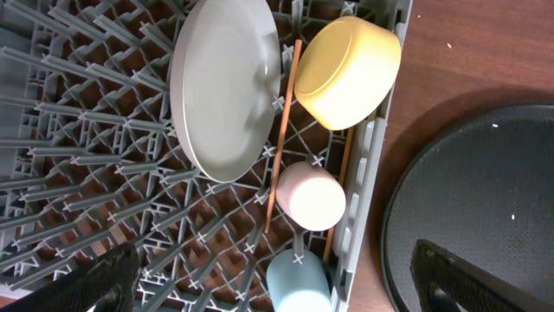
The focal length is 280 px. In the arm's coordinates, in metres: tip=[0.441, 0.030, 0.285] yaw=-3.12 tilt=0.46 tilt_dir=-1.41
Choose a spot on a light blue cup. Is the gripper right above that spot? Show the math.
Light blue cup: at (297, 281)
Where the gripper would land: (289, 189)
Gap right in the image: about 0.009 m
Gap up in the image: about -0.099 m
Image right, in the arm's axes = (cos(yaw), sin(yaw)) = (cos(-3.12), sin(-3.12)) = (-1.000, -0.022)
Image up, in the arm's axes = (-sin(yaw), cos(yaw)) = (0.022, -1.000)
Move = gap right * image right + gap up * image up = 0.009 * (-1.000, -0.022) + (-0.099) * (0.022, -1.000) = (-0.011, 0.099) m
New position = tip + move = (0.441, 0.030) + (-0.011, 0.099) = (0.430, 0.129) m
Distance to move = sqrt((-0.011)^2 + 0.099^2) = 0.100 m
Lined up (within 0.02 m)? 0.100 >= 0.02, so no
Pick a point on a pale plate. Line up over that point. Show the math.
Pale plate: at (226, 65)
Where the gripper would land: (289, 189)
Gap right in the image: about -0.065 m
Gap up in the image: about 0.125 m
Image right, in the arm's axes = (cos(yaw), sin(yaw)) = (cos(-3.12), sin(-3.12)) = (-1.000, -0.022)
Image up, in the arm's axes = (-sin(yaw), cos(yaw)) = (0.022, -1.000)
Move = gap right * image right + gap up * image up = -0.065 * (-1.000, -0.022) + 0.125 * (0.022, -1.000) = (0.068, -0.124) m
New position = tip + move = (0.441, 0.030) + (0.068, -0.124) = (0.509, -0.094) m
Distance to move = sqrt(0.068^2 + (-0.124)^2) = 0.141 m
Lined up before moving (within 0.02 m)? 0.141 >= 0.02, so no
